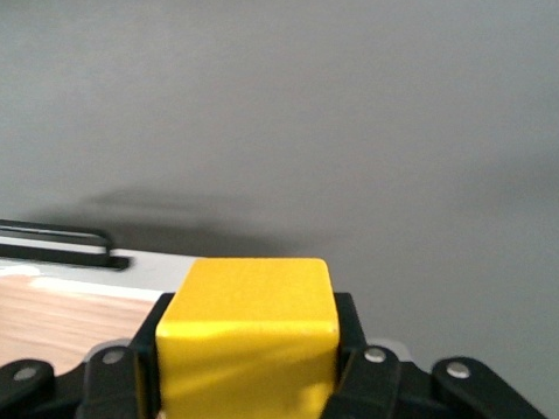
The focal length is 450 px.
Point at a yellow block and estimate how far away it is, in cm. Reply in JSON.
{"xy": [247, 327], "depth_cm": 12.5}
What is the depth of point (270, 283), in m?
0.152
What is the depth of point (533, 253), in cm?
54.6
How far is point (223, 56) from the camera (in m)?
0.521
